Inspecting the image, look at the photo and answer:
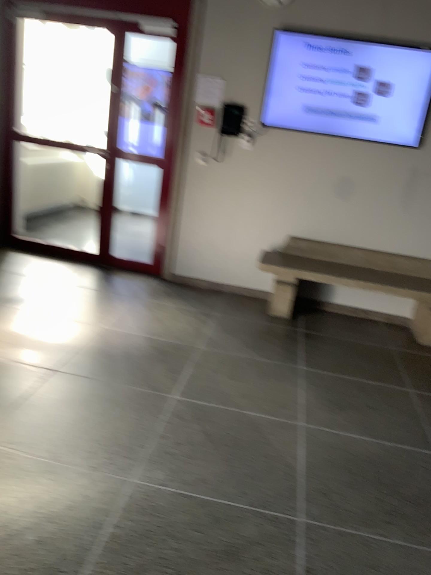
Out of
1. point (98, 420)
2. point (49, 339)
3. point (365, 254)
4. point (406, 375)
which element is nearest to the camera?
point (98, 420)

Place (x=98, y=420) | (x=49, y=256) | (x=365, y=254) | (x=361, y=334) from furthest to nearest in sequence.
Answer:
(x=49, y=256) > (x=365, y=254) > (x=361, y=334) > (x=98, y=420)

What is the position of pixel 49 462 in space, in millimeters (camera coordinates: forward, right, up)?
(1996, -691, -731)

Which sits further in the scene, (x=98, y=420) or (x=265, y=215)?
(x=265, y=215)

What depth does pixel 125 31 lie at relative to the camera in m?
4.04

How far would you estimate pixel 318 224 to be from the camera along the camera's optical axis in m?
4.21

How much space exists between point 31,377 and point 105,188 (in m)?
2.47

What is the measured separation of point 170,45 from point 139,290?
2.06 meters

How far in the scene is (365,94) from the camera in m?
3.80

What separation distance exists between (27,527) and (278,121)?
3.37 meters

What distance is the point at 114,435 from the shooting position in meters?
2.22

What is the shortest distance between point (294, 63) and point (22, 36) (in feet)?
7.94

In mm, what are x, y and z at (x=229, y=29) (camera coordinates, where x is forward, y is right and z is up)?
(3885, 101, 2065)

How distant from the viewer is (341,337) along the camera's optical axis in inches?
149

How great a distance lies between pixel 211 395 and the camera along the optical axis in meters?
2.67

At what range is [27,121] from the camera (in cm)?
453

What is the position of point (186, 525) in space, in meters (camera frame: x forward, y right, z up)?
(1.79, -0.11, -0.89)

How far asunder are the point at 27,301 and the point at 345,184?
2721 mm

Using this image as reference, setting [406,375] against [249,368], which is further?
[406,375]

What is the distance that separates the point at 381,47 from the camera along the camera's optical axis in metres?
3.71

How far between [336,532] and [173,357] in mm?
1485

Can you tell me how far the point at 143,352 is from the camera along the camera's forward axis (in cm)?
304

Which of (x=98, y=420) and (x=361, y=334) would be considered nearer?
(x=98, y=420)
